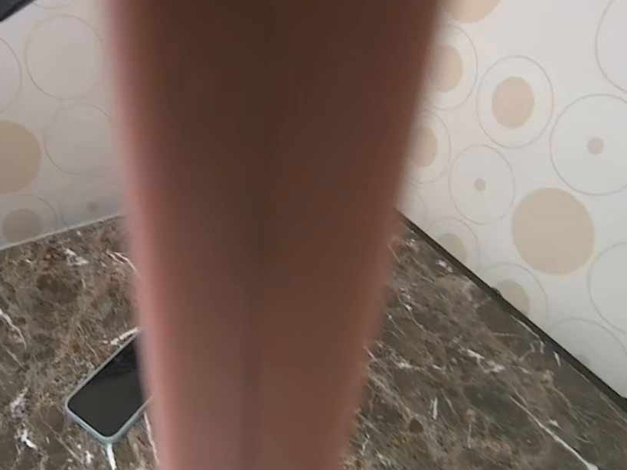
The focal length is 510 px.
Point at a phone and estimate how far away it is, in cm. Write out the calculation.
Location: (104, 404)
Endpoints: (97, 369), (141, 413)
Size in pixels = sqrt((141 - 97)**2 + (413 - 369)**2) = 62 px
Physical size ~ 7.2 cm
Distance from the camera = focal length * physical size / size in pixels = 510 * 7.2 / 62 = 59.2 cm
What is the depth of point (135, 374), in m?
0.581
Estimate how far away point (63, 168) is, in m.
0.775
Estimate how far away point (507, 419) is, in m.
0.563
